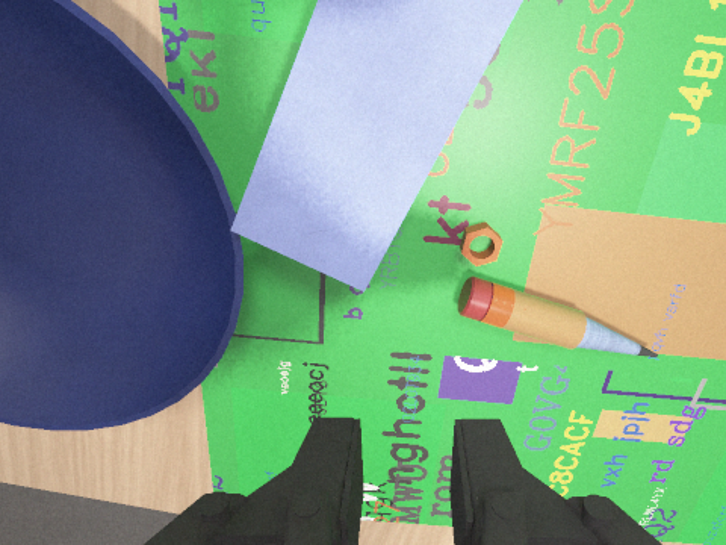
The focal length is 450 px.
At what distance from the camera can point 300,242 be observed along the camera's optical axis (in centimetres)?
15.4

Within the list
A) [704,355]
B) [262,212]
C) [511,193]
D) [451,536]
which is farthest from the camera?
[451,536]

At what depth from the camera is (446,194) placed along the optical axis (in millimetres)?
190

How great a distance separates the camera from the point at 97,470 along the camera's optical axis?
0.28m

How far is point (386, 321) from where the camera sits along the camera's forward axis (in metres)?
0.22

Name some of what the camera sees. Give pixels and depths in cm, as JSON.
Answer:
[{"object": "block", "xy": [365, 126], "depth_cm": 13.6}, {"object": "marker", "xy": [540, 318], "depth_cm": 19.0}, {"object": "nut", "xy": [486, 253], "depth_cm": 19.5}, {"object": "bowl", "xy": [67, 223], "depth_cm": 20.9}]

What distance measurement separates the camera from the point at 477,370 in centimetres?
22.6

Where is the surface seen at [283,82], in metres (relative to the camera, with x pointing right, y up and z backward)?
(-0.030, 0.074, -0.178)

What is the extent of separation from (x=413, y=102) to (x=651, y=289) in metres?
0.15

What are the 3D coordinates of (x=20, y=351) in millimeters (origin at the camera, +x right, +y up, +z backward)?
(-155, -36, -224)

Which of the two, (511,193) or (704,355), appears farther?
(704,355)

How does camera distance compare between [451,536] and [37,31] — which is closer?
[37,31]

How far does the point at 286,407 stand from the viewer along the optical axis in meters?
0.25

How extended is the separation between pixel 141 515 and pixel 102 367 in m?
1.87

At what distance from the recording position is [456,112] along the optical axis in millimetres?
131

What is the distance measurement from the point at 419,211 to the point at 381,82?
0.239 feet

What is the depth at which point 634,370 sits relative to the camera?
0.713 ft

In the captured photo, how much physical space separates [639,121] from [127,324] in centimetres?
24.1
